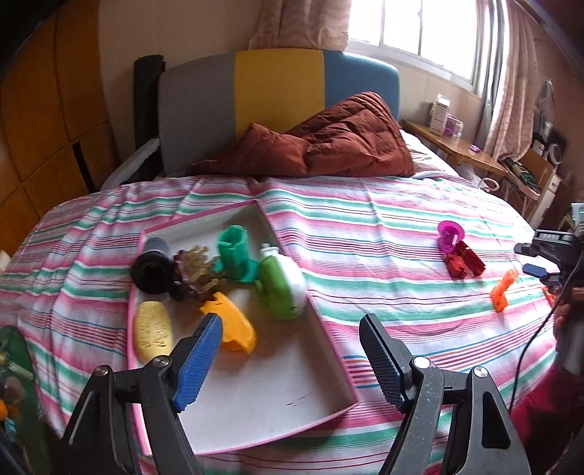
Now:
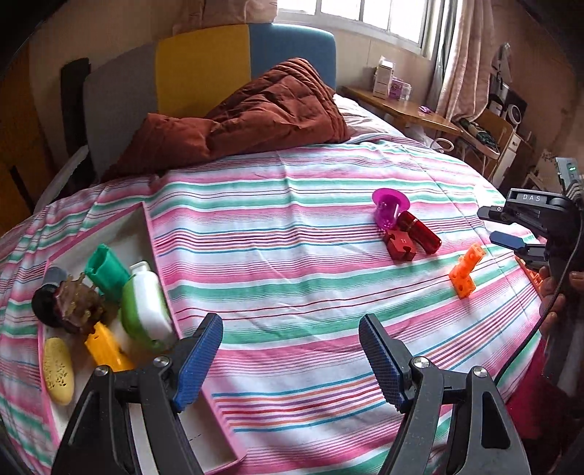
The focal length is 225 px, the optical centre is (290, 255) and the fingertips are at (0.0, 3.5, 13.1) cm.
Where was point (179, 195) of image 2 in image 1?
[285, 201]
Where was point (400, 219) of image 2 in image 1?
[457, 246]
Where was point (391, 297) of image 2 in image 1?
[450, 302]
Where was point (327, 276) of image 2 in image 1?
[408, 281]
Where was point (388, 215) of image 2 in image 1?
[449, 242]
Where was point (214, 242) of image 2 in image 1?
[321, 244]
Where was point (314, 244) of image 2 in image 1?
[397, 257]
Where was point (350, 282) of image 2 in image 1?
[422, 287]
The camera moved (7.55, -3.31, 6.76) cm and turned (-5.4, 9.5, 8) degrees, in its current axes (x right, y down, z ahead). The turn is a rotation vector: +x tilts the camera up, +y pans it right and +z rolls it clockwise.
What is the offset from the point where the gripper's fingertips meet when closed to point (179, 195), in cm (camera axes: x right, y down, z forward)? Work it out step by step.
In image 1: (285, 201)
Lens distortion: too large to triangulate
Estimated depth: about 28.4 cm
Right of the camera: about -15.7 cm
Down from the camera: about -8.5 cm
Offset = (right, down, depth) - fingertips = (-15.7, -8.5, 28.4) - (0.0, 3.5, 13.1) = (-15.7, -12.0, 15.3) cm
Would closing now pinch that exact spot? no
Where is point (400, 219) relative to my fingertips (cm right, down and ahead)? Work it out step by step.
In image 1: (457, 246)
Lens distortion: too large to triangulate
Estimated depth: about 28.2 cm
Right of the camera: about 15.4 cm
Down from the camera: about -5.0 cm
Offset = (right, down, depth) - fingertips = (15.4, -5.0, 28.2) - (0.0, 3.5, 13.1) = (15.4, -8.5, 15.1) cm
Would closing now pinch that exact spot? no
